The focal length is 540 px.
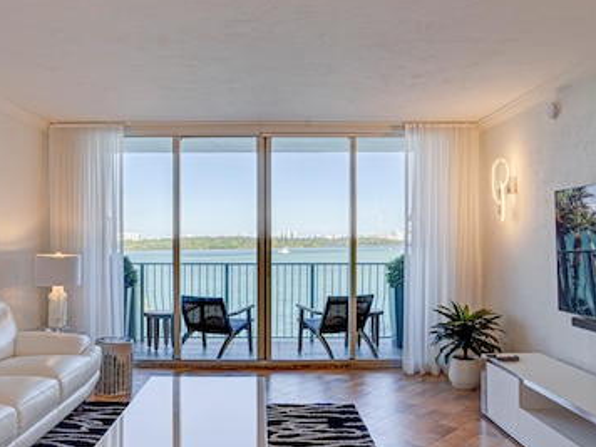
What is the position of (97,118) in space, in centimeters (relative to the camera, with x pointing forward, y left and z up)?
(500, 192, 101)

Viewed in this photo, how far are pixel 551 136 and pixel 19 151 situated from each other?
434cm

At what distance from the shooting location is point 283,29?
2.94 metres

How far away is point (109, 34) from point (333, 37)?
1245 mm

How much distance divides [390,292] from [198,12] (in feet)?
13.3

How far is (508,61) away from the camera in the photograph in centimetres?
366

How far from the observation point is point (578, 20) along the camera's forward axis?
3.01m

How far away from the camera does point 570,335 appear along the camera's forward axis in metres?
4.01

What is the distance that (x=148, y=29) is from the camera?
9.39 ft

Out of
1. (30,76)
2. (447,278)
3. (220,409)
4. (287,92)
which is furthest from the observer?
(447,278)

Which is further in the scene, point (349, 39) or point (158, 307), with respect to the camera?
point (158, 307)

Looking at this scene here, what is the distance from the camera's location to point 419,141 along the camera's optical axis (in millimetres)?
5488

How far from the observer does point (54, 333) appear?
3896 millimetres

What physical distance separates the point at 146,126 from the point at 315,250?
2.15 meters

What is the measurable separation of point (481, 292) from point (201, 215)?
285 centimetres

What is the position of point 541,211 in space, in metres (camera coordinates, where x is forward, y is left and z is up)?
(4.42, -1.81, 0.09)

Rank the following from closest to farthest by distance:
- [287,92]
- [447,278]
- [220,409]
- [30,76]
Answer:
[220,409] → [30,76] → [287,92] → [447,278]

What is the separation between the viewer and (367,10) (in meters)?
2.75

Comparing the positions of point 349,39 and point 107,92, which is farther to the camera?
point 107,92

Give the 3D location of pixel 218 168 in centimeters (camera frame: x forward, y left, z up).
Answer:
(556, 83, 57)

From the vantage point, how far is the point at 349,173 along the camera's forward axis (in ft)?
18.6

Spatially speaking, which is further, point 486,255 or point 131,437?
point 486,255

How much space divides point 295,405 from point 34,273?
2647 mm
